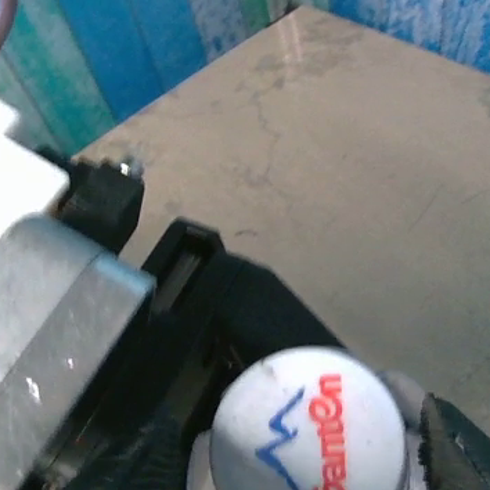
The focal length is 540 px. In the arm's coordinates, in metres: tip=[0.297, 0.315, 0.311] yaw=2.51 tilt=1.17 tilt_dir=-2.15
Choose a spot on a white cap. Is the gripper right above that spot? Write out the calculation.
White cap: at (309, 463)
Going straight down, the gripper lands at: (300, 430)
Offset right in the picture ~ 0.003 m
Offset up in the picture ~ -0.009 m
Picture right, in the arm's axes = (cos(yaw), sin(yaw)) = (cos(2.51), sin(2.51)) = (-0.807, 0.590)
Picture up, in the arm's axes = (-sin(yaw), cos(yaw)) = (-0.590, -0.807)
Move = offset right * picture right + offset up * picture up = 0.003 * (-0.807, 0.590) + (-0.009) * (-0.590, -0.807) = (0.003, 0.009) m
Target = tip + move = (0.297, 0.315) + (0.003, 0.009) = (0.300, 0.324) m
Length of the move = sqrt(0.003**2 + 0.009**2) = 0.009 m
Lined up (within 0.02 m)? 0.009 < 0.02, so yes
